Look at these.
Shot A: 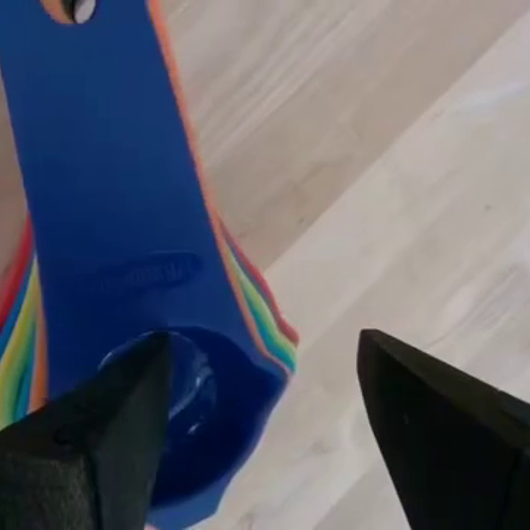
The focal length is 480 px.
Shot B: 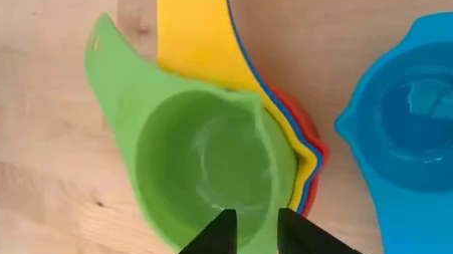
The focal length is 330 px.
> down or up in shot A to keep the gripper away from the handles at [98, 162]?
Down.
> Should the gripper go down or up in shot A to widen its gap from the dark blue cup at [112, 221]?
Down.
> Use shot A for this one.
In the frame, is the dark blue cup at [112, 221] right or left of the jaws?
Left.
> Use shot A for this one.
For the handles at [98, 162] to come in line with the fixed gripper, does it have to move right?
Yes.
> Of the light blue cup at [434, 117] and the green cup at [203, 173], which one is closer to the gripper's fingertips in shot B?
The green cup.
